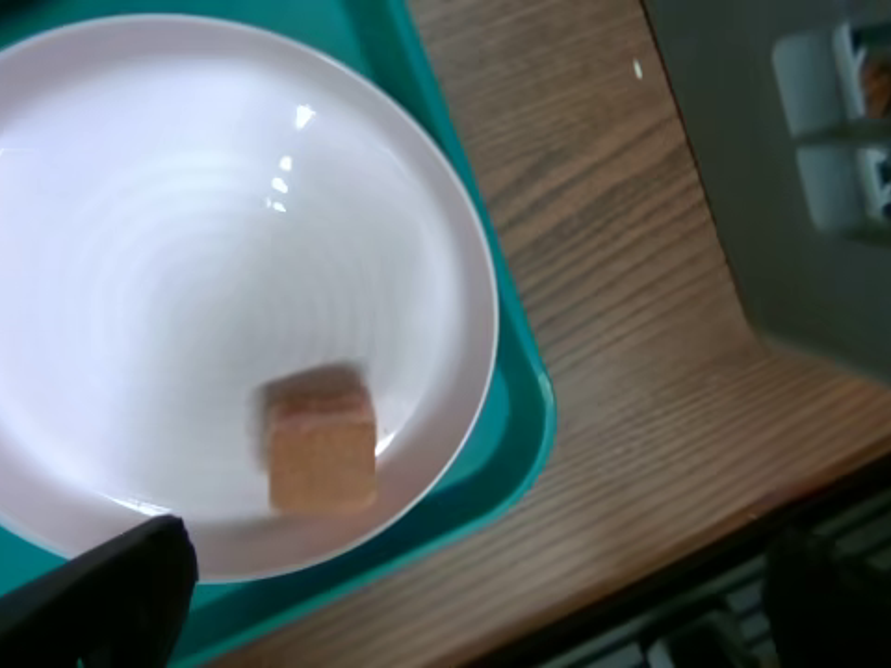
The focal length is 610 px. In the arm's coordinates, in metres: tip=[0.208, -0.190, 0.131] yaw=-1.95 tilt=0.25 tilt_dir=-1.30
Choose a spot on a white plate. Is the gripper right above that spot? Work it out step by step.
White plate: pixel (184, 229)
Where the gripper would land: (403, 319)
Offset right in the image ≈ -0.072 m
Offset up in the image ≈ 0.034 m
Image right, in the arm's axes = (cos(yaw), sin(yaw)) = (cos(-1.95), sin(-1.95)) = (-0.370, -0.929)
Image up, in the arm's axes = (-sin(yaw), cos(yaw)) = (0.929, -0.370)
Move = offset right × image right + offset up × image up = -0.072 × (-0.370, -0.929) + 0.034 × (0.929, -0.370) = (0.058, 0.054) m
Target = tip + move = (0.208, -0.190) + (0.058, 0.054) = (0.266, -0.136) m
Distance to move = √(0.058² + 0.054²) = 0.079 m
Lined up (within 0.02 m)? 0.079 ≥ 0.02, so no
